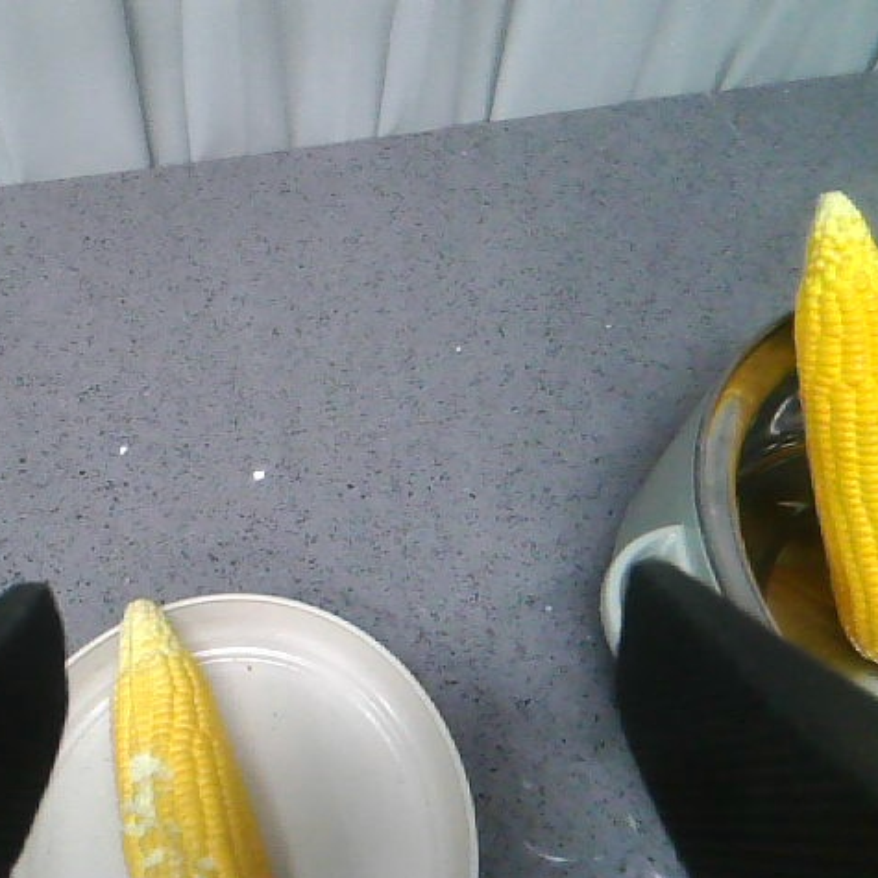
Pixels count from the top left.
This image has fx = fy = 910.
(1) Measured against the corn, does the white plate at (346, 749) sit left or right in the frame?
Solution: Right.
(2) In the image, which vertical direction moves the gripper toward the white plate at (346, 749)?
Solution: Down.
